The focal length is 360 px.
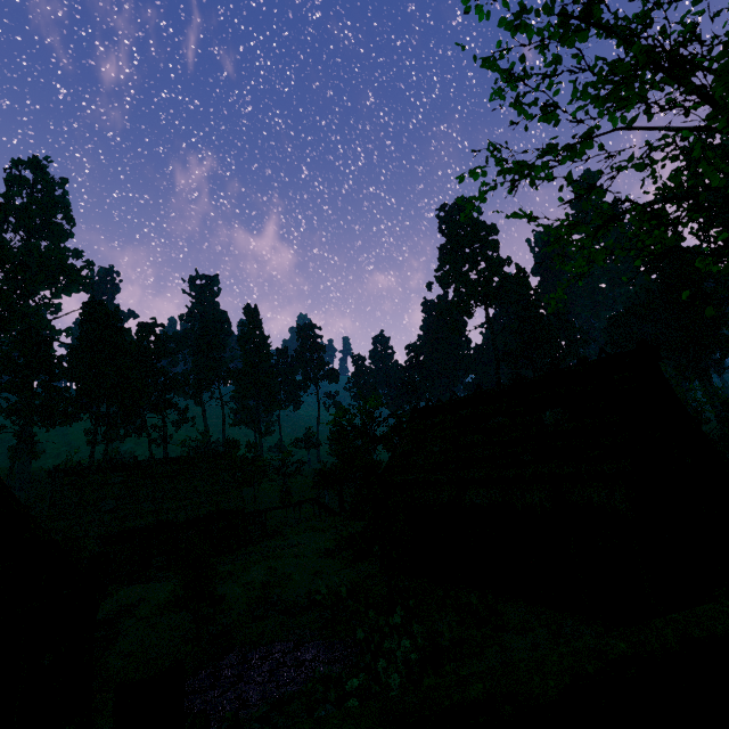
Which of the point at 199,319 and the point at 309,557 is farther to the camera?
the point at 199,319

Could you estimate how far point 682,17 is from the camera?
10.2 m

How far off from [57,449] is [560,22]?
98.0 meters

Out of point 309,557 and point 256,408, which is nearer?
point 309,557

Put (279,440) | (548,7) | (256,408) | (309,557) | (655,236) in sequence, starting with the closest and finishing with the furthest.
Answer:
(548,7)
(655,236)
(309,557)
(256,408)
(279,440)

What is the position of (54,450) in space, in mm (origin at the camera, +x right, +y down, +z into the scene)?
(-63069, 17474, 74062)

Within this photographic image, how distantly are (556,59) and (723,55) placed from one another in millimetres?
5227

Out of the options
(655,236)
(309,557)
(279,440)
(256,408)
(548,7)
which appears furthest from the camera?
(279,440)

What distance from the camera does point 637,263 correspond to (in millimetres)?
8148

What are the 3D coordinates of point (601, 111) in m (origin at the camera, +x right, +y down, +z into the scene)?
(3.82, -4.08, 5.86)

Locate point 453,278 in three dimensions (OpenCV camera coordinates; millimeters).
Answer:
(18705, -17990, 76250)

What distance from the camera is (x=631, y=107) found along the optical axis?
5559 millimetres

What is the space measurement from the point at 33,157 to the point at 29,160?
0.83 metres

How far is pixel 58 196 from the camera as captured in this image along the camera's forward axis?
224ft

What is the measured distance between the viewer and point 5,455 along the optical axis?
233 ft

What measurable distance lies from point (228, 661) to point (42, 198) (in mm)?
86133

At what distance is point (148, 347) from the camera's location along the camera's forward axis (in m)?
60.7

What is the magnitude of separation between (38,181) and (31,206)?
6.69m

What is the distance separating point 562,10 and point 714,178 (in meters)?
4.21

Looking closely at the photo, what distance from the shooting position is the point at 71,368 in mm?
48031

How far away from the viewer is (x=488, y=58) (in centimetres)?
604

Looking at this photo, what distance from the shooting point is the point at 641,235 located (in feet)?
27.1
